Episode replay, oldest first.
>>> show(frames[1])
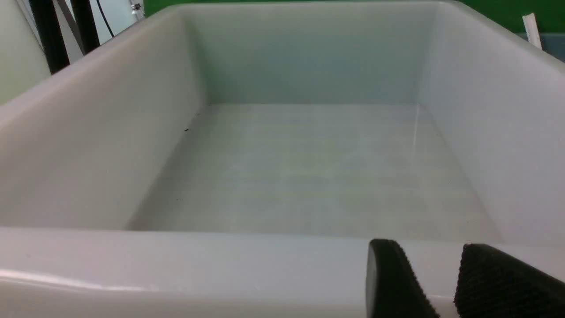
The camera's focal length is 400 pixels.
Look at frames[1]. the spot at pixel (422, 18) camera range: 0.538 metres.
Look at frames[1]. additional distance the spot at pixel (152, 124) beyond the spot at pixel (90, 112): 0.110 metres.
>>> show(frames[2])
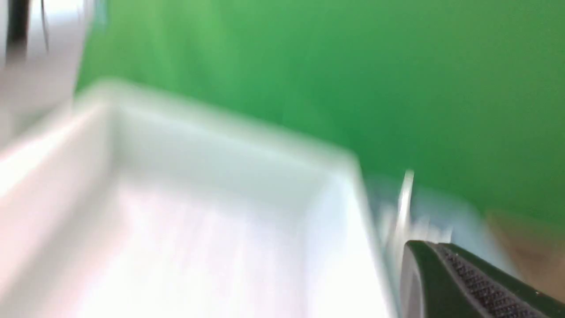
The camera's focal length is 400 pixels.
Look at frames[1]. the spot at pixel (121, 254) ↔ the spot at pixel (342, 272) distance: 0.087 metres.
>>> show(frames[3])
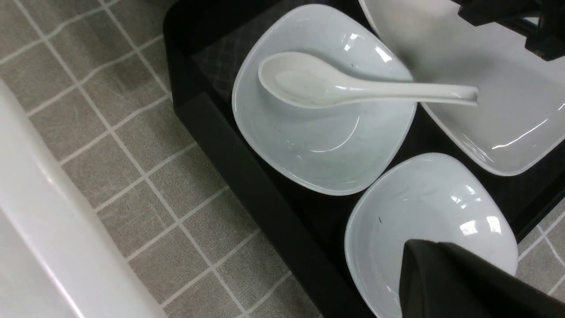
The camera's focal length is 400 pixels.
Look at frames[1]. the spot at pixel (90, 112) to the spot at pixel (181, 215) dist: 0.123 metres.
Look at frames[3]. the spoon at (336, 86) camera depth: 0.303 metres.
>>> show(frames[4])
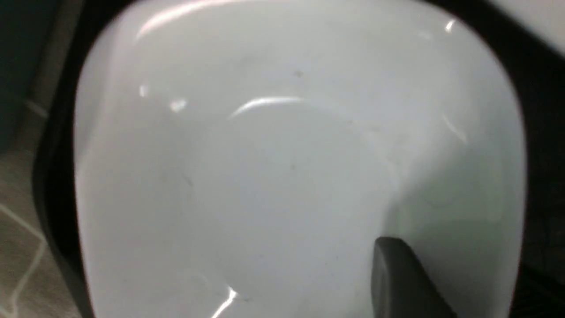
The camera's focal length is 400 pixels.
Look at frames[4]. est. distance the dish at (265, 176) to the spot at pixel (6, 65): 0.091 metres.
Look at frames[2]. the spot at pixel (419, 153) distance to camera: 0.660 metres.
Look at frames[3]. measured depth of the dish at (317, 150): 0.300 metres.
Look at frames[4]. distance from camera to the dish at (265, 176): 0.137 metres.
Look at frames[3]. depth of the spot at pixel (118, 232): 0.265 metres.
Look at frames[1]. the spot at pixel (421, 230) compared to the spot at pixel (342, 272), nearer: The spot at pixel (342, 272).
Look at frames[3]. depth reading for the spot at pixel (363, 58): 0.306 metres.
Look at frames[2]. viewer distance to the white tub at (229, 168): 0.621 metres.
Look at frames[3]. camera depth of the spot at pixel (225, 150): 0.264 metres.
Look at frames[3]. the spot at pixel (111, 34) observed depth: 0.279 metres.
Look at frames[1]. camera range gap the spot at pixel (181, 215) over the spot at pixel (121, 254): 0.228 metres.
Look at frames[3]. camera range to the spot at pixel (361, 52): 0.305 metres.
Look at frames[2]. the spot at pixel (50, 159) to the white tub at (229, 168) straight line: 0.257 metres.
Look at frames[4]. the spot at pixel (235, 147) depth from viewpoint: 0.138 metres.
